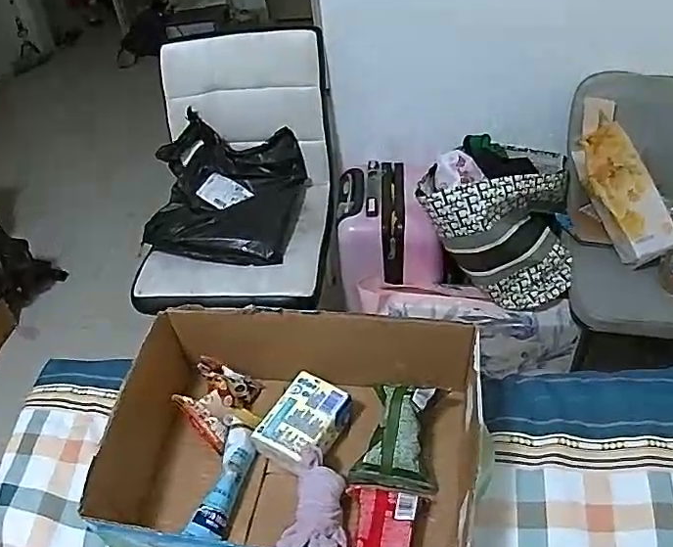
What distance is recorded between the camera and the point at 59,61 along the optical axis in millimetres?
4363

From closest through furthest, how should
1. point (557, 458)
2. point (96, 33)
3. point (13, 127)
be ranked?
point (557, 458), point (13, 127), point (96, 33)

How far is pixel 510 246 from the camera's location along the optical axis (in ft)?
4.224

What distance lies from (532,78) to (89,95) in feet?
10.473

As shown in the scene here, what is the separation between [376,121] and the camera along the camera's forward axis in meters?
1.557

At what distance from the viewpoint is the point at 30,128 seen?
3.439 m

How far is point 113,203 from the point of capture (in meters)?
2.655

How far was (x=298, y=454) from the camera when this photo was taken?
2.007 feet

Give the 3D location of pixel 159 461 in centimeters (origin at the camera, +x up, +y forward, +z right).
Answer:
(-21.2, 65.3, -20.6)

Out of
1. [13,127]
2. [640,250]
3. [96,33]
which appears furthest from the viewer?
[96,33]

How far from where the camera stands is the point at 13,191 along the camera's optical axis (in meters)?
2.870

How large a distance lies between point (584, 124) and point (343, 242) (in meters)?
0.656

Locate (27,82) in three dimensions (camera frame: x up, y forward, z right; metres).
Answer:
(1.575, 4.104, -2.354)

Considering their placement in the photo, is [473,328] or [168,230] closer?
[473,328]

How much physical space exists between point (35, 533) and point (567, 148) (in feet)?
4.552

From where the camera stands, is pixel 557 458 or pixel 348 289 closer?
pixel 557 458

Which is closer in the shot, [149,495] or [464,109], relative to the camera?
[149,495]

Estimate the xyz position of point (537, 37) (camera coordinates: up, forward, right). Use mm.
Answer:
(575, 1304, 465)

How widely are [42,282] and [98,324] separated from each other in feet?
1.296

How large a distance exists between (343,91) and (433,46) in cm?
26.4

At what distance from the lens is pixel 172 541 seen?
1.552 ft

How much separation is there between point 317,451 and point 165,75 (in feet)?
4.046

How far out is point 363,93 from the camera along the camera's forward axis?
1509 mm
